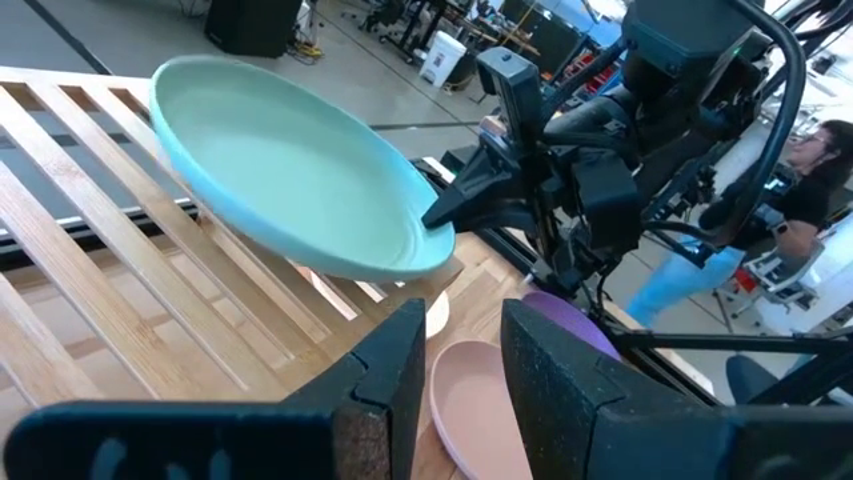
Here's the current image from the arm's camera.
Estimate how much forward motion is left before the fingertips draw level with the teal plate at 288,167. Approx. 7.8 in
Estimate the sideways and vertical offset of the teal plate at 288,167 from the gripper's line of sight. Left by 4.2 in / up by 0.2 in
